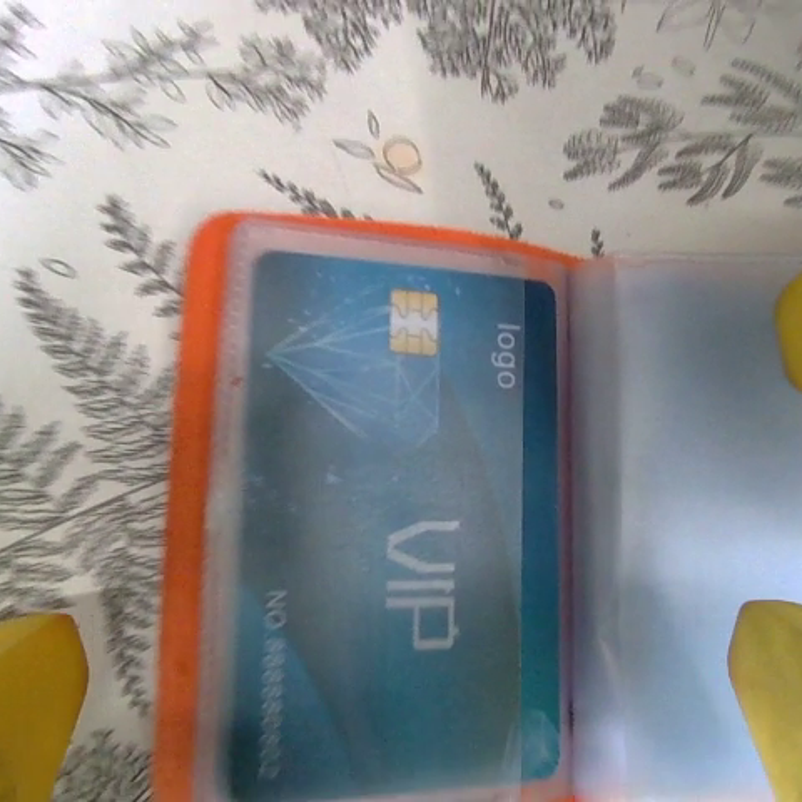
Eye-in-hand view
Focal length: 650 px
> How far forward is the small orange-red folding card holder located at (196, 502), measured from the fingertips along where the gripper points in cm? Round it. Tell me briefly.
Looks like 2 cm.
> Shift needed to aim at the small orange-red folding card holder located at (196, 502), excluding any forward motion in cm? Round it. Reply in plain English.
3 cm to the left and 1 cm up, then it's aligned.
